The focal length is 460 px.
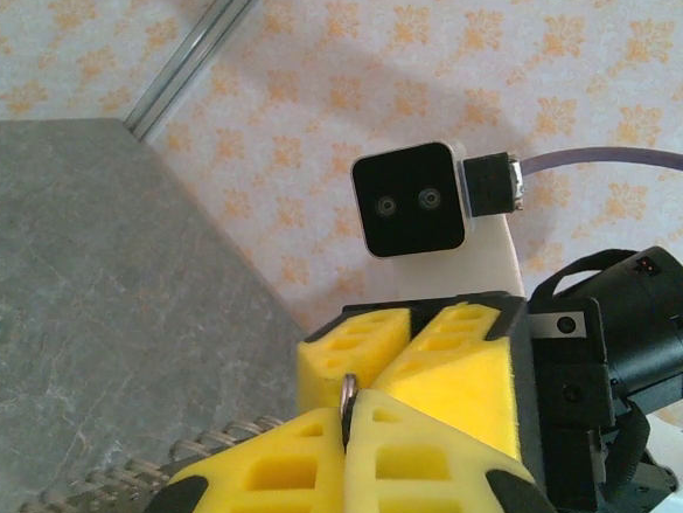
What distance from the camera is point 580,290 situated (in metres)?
0.22

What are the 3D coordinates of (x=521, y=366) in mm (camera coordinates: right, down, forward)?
(45, 27, 115)

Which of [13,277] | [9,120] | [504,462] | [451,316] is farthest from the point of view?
[9,120]

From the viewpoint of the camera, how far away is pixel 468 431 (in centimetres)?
9.9

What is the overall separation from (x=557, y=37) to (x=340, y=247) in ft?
1.31

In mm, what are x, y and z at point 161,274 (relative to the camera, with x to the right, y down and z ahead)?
(-223, 22, 569)

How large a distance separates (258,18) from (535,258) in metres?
0.52

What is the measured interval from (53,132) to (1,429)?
386mm

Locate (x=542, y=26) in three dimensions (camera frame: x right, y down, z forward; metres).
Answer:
(0.246, -0.282, 0.554)

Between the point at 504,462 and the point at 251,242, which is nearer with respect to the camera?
the point at 504,462

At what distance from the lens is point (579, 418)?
14.9 centimetres

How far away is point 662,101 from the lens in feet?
1.78

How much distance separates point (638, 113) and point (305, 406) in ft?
2.00

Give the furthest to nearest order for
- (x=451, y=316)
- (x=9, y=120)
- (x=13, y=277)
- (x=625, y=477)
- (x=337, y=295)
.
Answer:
(x=337, y=295) > (x=9, y=120) > (x=13, y=277) > (x=625, y=477) > (x=451, y=316)

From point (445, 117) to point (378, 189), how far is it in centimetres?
48.3

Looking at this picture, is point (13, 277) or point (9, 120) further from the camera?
point (9, 120)

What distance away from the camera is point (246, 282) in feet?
2.26

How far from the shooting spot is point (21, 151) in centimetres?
52.1

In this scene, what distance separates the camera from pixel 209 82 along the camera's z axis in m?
0.69

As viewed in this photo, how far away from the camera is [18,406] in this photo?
0.36 m

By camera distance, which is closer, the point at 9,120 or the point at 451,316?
the point at 451,316

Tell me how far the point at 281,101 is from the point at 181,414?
446 millimetres

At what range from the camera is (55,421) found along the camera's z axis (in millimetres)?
377
